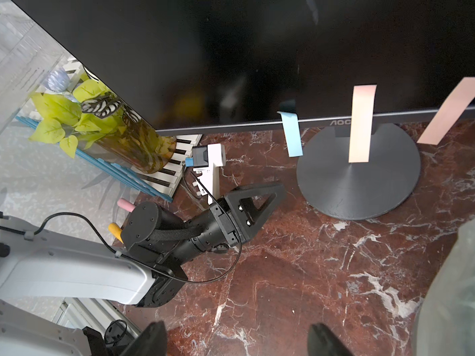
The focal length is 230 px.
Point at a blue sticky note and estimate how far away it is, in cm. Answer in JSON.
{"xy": [290, 118], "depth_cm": 28.3}
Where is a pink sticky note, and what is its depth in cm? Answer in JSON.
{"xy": [471, 85], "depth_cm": 19.3}
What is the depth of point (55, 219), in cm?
57.6
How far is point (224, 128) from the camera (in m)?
0.34
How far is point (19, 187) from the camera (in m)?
0.51
